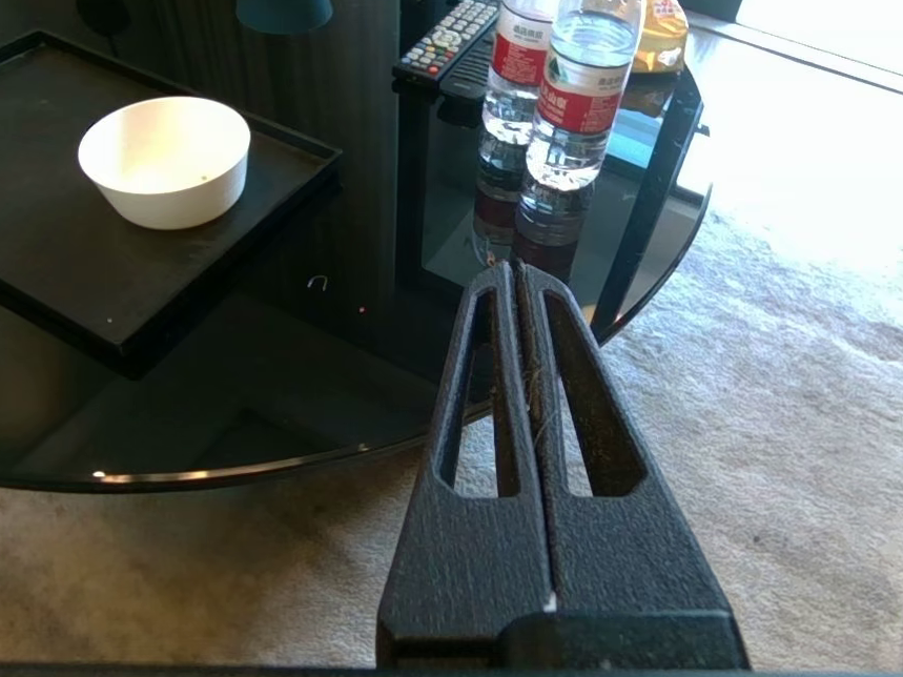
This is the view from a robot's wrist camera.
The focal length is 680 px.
The real width of the white dish at (162, 154) is roughly twelve centimetres.
